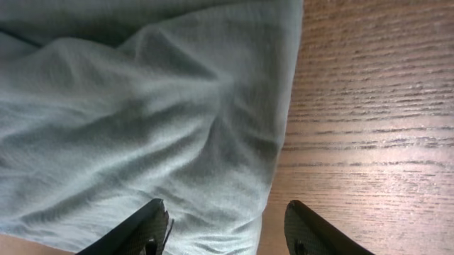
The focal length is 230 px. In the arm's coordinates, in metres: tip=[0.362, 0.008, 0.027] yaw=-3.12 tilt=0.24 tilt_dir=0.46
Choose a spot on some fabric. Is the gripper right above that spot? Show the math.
Fabric: at (145, 82)
Spot straight below the gripper: (233, 178)
Offset right in the image: about -0.037 m
Offset up in the image: about 0.046 m
Image right, in the arm's axes = (cos(yaw), sin(yaw)) = (cos(-3.12), sin(-3.12)) = (-1.000, -0.022)
Image up, in the arm's axes = (-sin(yaw), cos(yaw)) = (0.022, -1.000)
Move = offset right * image right + offset up * image up = -0.037 * (-1.000, -0.022) + 0.046 * (0.022, -1.000) = (0.038, -0.045) m
Goal = tip + move = (0.362, 0.008) + (0.038, -0.045) = (0.400, -0.037) m
Length of the move = sqrt(0.038^2 + (-0.045)^2) = 0.059 m
Lined up (within 0.02 m)? 0.059 >= 0.02, so no
